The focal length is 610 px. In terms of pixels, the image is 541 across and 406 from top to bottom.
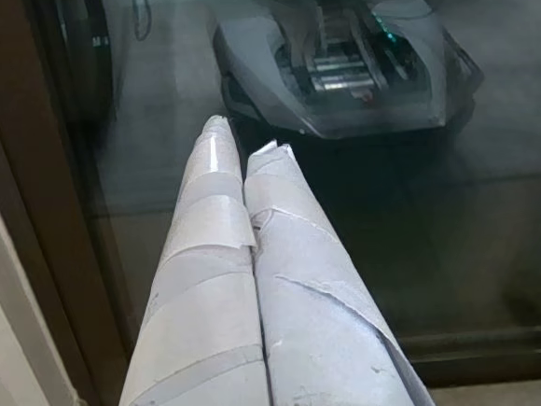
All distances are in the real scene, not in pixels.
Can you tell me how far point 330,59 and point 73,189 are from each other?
1.094 feet

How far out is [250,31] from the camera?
64.8cm

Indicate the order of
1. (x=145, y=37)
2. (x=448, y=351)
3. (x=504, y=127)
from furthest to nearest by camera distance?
(x=448, y=351)
(x=504, y=127)
(x=145, y=37)

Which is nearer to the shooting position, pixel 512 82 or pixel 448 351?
pixel 512 82

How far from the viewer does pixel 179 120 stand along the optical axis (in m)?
0.706

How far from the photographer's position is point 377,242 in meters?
0.893

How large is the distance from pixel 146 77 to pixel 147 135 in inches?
3.11

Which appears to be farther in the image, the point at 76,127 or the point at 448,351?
the point at 448,351

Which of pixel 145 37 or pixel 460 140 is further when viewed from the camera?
pixel 460 140

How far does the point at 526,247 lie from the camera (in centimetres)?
94.4

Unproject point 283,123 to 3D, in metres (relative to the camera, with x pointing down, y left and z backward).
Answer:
(-0.094, -0.012, -0.732)

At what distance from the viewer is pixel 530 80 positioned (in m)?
0.743

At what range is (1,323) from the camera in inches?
28.36

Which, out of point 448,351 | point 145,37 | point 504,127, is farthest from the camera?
point 448,351

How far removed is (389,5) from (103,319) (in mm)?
585

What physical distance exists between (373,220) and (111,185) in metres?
0.361

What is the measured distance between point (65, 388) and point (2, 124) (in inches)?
19.87

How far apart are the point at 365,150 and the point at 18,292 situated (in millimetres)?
489

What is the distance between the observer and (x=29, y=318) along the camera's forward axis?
0.809 m

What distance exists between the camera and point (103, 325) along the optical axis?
898mm

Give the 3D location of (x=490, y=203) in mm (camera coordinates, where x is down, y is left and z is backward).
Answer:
(0, -294, -869)

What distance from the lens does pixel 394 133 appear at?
76.5cm

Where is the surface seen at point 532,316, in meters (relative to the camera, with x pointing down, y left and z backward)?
(0.190, -0.430, -1.071)
